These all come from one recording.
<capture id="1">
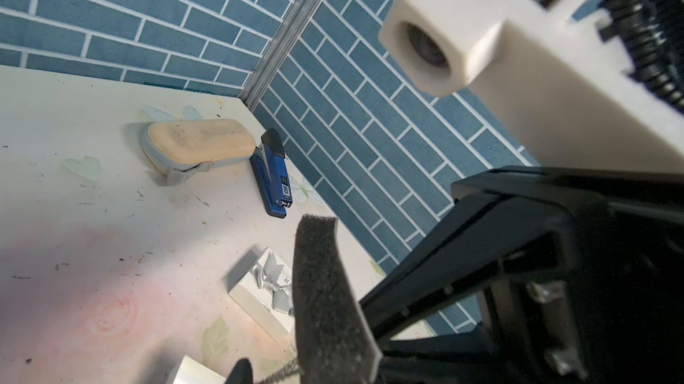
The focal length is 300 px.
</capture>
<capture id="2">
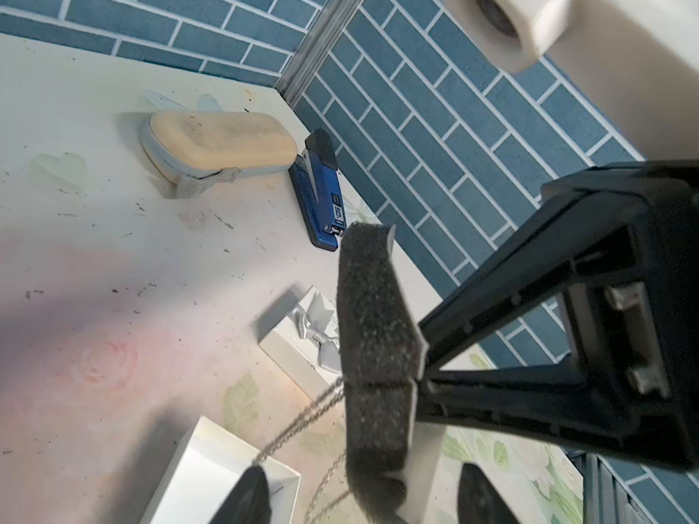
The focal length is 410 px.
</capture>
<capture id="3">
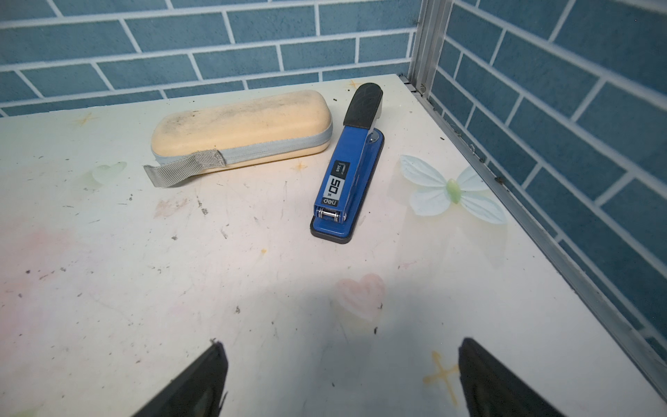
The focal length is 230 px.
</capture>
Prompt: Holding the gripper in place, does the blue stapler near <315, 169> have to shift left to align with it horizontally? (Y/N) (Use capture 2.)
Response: N

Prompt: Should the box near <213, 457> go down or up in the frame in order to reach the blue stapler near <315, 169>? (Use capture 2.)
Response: Up

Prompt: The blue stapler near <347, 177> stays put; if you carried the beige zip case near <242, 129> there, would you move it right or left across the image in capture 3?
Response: Right

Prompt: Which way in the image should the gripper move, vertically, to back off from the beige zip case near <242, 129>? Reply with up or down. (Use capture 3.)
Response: Down

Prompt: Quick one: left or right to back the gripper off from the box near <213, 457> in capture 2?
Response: Right

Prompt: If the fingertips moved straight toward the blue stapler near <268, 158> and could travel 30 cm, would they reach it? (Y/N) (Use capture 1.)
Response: N

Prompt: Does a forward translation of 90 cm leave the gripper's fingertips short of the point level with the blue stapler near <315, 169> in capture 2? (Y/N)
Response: N

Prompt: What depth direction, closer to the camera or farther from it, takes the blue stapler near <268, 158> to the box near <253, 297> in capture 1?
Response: Closer

